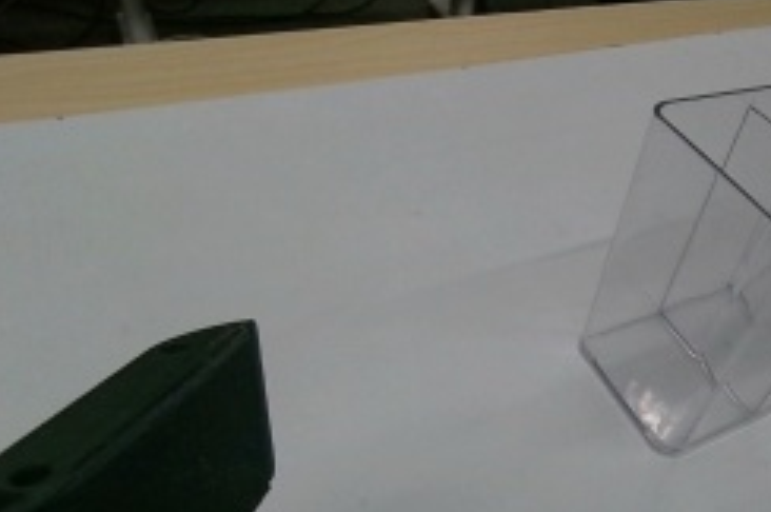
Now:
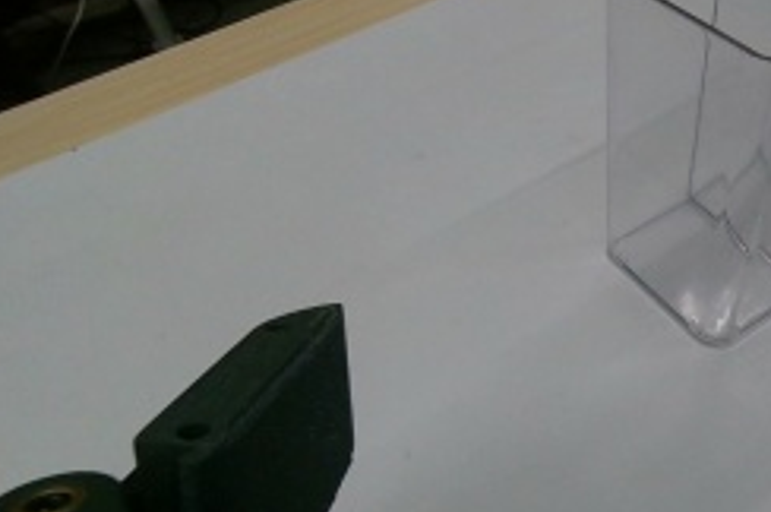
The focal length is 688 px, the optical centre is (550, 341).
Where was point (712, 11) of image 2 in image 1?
[725, 158]
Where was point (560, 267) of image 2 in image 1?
[532, 349]
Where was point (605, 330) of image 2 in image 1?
[565, 418]
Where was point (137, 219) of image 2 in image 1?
[114, 205]
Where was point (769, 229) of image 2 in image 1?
[740, 363]
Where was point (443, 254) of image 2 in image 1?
[423, 312]
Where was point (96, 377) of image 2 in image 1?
[39, 358]
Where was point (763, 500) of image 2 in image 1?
out of view
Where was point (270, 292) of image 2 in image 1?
[243, 310]
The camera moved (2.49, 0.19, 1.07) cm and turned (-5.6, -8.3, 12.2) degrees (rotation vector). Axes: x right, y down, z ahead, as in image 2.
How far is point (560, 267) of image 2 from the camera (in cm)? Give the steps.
In image 1: (532, 349)
Lens distortion: small
Without the rotation = (532, 349) rotated by (5.6, 8.3, -12.2) degrees = (626, 275)
Disparity in x = 626 - 560 = 66 px
Pixels from centre = 626 - 550 = 76 px
Depth = (focal length · move right - pixels from centre · move ahead) / disparity = (688 · 2.49 - 76 · 1.07) / 66 = (1713.12 - 81.32) / 66 = 1631.8 / 66 = 24.7 cm
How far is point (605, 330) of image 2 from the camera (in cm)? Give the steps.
In image 1: (565, 418)
Lens distortion: small
Without the rotation = (565, 418) rotated by (5.6, 8.3, -12.2) degrees = (674, 336)
Disparity in x = 674 - 605 = 69 px
Pixels from centre = 674 - 550 = 124 px
Depth = (focal length · move right - pixels from centre · move ahead) / disparity = (688 · 2.49 - 124 · 1.07) / 69 = (1713.12 - 132.68) / 69 = 1580.44 / 69 = 22.9 cm
